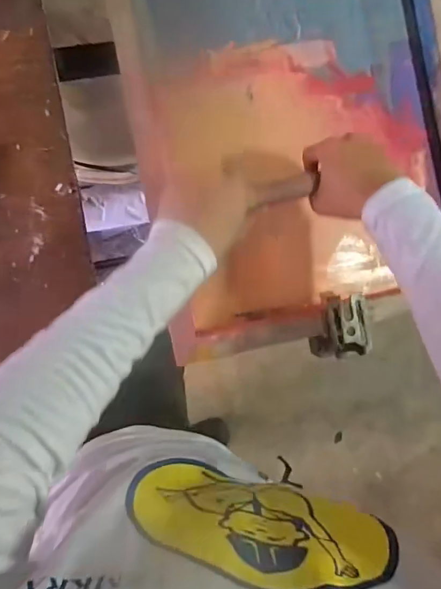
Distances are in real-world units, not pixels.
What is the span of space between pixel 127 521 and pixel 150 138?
40.6cm

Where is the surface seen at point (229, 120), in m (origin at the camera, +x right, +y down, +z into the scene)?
(0.013, -0.234, 0.546)

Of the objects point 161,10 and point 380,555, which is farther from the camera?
point 161,10

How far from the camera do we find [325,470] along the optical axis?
1480mm

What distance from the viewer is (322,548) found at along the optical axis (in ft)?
1.036

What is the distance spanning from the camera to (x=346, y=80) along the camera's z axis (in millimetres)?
557

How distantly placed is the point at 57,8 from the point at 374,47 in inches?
41.01

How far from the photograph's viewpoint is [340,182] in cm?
43.8

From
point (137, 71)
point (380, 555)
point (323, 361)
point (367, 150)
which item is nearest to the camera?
point (380, 555)

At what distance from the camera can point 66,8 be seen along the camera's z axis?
3.881ft

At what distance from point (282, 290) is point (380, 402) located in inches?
47.26

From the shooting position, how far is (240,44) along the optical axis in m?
0.536

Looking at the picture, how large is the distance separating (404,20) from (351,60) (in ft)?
0.323

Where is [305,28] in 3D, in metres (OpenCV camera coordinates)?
(0.119, -0.370, 0.553)

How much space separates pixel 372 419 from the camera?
1.628 meters

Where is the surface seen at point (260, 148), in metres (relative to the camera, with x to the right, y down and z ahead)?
(0.054, -0.198, 0.552)

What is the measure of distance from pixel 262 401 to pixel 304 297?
891mm

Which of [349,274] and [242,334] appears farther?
[349,274]

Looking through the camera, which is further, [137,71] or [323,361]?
[323,361]

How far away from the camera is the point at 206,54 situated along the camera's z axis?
531 millimetres

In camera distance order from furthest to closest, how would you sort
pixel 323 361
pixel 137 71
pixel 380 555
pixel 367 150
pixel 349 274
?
pixel 323 361, pixel 349 274, pixel 137 71, pixel 367 150, pixel 380 555

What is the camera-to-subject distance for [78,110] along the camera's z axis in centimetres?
89.5

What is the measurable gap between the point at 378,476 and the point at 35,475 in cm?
143.0
